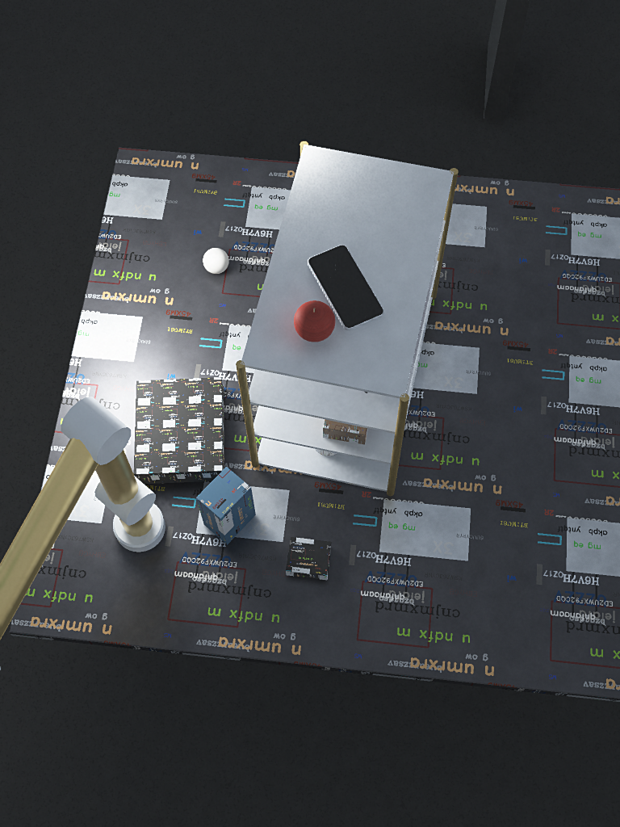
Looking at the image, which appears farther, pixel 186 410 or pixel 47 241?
pixel 47 241

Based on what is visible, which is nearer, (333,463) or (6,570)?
(6,570)

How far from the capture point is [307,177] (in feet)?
6.672

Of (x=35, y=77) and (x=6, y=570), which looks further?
(x=35, y=77)

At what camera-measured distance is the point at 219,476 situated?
6.886ft

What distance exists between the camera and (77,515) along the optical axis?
2.234 metres

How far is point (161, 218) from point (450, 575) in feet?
3.415

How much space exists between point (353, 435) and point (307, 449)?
0.206 meters

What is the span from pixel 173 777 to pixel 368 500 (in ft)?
3.288

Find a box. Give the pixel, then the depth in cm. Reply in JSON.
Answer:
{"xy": [308, 558], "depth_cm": 216.0}

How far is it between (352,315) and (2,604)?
74.1 centimetres

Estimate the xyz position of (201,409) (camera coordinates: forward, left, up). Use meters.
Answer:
(2.269, 0.221, 0.007)

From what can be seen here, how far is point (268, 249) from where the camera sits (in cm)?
249.3

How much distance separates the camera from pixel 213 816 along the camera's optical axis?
2.717m

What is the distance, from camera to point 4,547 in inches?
118.65

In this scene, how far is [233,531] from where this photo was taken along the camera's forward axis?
7.147 feet

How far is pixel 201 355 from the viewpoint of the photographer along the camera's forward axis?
2.383 metres

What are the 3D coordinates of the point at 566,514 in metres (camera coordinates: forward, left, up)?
(2.222, -0.512, -0.201)
